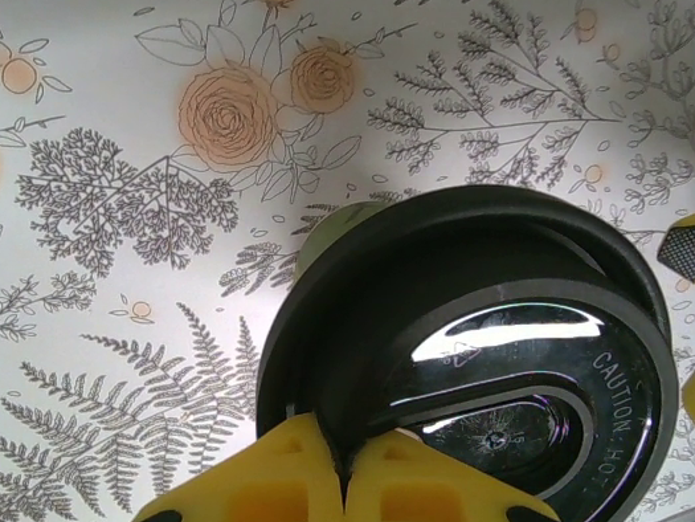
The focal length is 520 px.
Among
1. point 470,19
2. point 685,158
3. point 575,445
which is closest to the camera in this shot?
point 575,445

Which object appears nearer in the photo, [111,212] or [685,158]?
[111,212]

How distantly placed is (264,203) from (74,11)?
0.328ft

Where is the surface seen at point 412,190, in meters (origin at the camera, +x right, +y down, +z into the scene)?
(0.029, -0.032, 0.234)

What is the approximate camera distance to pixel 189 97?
0.20 meters

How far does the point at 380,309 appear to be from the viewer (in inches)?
3.36

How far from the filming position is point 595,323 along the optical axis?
0.09 meters

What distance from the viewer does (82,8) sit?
0.611 ft

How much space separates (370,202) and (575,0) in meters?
0.12

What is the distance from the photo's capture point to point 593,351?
0.09m

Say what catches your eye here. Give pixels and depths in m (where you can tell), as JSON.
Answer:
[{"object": "green cup wall", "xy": [332, 227]}, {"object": "round black lid", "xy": [475, 354], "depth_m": 0.088}]

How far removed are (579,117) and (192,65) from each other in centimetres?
17.4

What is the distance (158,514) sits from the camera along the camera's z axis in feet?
0.20

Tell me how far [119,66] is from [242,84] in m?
0.05

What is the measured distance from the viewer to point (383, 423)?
0.08 meters

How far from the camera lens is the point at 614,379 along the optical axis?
0.317 feet

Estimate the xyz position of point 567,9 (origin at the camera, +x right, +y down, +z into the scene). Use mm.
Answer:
(96, -109, 225)

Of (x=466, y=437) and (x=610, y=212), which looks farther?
(x=610, y=212)
